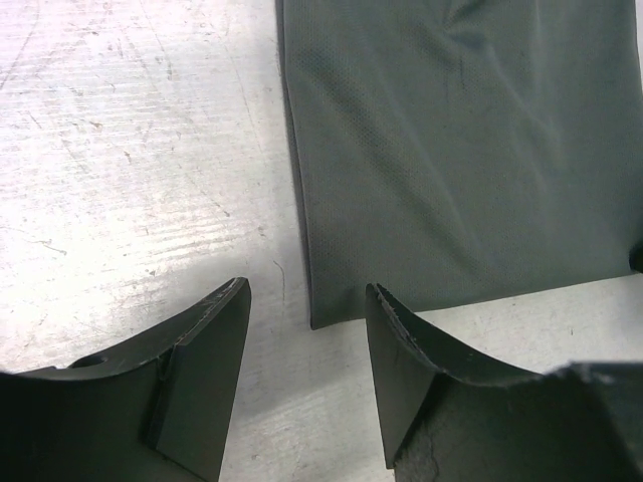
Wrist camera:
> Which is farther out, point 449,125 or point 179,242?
Point 449,125.
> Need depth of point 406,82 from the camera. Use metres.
0.206 meters.
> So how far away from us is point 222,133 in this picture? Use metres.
0.177 meters.
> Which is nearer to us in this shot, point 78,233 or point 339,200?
Point 78,233.
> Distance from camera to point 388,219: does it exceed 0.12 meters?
Yes.
